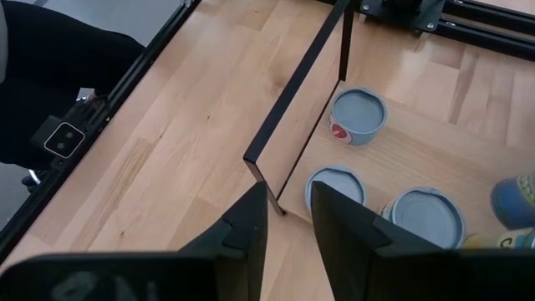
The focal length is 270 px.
forward gap from fingertips along the gripper's pointing direction to the blue-lidded tin at 513,191: 6 in.
left/right shift for the blue-lidded tin at 513,191: Right 10 in.
lateral gap from the jaws to the can at 357,119: Right 4 in.
the can at 357,119 forward offset from fingertips along the gripper's pointing direction: 9 in.
